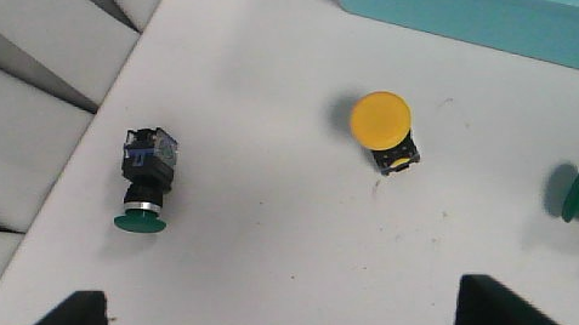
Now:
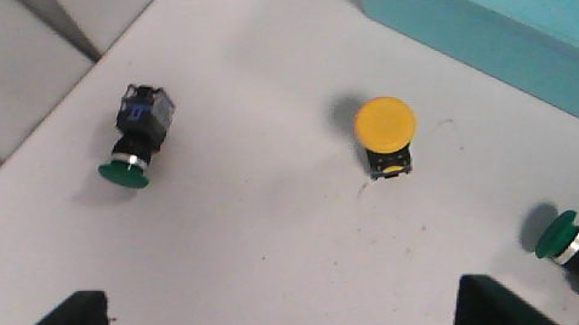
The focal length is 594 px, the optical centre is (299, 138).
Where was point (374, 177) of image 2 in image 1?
[385, 173]
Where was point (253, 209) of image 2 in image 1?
[272, 228]
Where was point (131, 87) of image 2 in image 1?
[131, 133]
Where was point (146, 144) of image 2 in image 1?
[155, 187]
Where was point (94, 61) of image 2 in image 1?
[92, 114]
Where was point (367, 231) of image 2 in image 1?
[389, 228]
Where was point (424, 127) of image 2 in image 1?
[421, 114]
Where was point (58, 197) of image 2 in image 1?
[83, 254]
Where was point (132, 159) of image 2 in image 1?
[145, 205]
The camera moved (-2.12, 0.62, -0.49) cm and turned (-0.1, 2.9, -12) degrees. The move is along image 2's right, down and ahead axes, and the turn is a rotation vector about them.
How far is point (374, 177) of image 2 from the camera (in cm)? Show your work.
Same point in image 1: (385, 173)
Lens distortion: small
With the camera's turn undone = (385, 173) rotated by (0.1, -2.9, 12) degrees = (346, 186)
Disparity in x = 346 - 374 = -28 px
Pixels from centre = 346 - 299 = 47 px
Depth = (focal length · move right - pixels from centre · move ahead) / disparity = (594 · (-2.12) - 47 · (-0.49)) / (-28) = (-1259.28 - (-23.03)) / (-28) = -1236.25 / (-28) = 44.2 cm
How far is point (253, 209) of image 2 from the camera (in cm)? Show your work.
Same point in image 1: (272, 228)
Lens distortion: small
With the camera's turn undone = (272, 228) rotated by (0.1, -2.9, 12) degrees = (224, 217)
Disparity in x = 224 - 253 = -29 px
Pixels from centre = 224 - 299 = -75 px
Depth = (focal length · move right - pixels from centre · move ahead) / disparity = (594 · (-2.12) - (-75) · (-0.49)) / (-29) = (-1259.28 - 36.75) / (-29) = -1296.03 / (-29) = 44.7 cm
